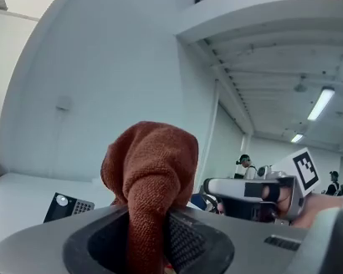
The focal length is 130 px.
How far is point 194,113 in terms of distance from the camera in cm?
169.4

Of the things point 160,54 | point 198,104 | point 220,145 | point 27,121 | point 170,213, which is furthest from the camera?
point 220,145

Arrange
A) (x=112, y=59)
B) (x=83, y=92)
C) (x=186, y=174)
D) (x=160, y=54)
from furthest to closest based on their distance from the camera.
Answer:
(x=160, y=54)
(x=112, y=59)
(x=83, y=92)
(x=186, y=174)

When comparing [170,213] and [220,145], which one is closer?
[170,213]

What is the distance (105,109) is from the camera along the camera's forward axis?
2.679ft

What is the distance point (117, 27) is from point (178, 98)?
91.8cm

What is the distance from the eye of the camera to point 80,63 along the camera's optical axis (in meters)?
0.636

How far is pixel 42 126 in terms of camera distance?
1.665 feet

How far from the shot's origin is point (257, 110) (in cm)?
333.6

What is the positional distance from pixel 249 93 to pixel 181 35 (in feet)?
7.178

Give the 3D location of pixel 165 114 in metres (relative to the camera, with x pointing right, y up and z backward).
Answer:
(-0.052, 0.227, -1.289)

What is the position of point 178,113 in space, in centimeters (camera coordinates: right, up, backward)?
(8.4, 26.1, -144.5)

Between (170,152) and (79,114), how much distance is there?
0.845 metres

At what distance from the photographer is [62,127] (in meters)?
0.605

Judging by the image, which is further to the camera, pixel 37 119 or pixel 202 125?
pixel 202 125

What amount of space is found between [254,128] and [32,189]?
18.828ft

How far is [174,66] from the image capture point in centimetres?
131.0

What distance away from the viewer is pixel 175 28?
48.03 inches

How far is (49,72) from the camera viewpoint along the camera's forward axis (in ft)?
1.635

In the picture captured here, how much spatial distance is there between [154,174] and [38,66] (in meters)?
0.952

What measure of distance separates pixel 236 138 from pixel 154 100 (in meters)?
3.757

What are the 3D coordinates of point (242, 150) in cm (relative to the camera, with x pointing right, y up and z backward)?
(267.8, -49.4, -465.4)

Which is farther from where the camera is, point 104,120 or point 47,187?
point 104,120
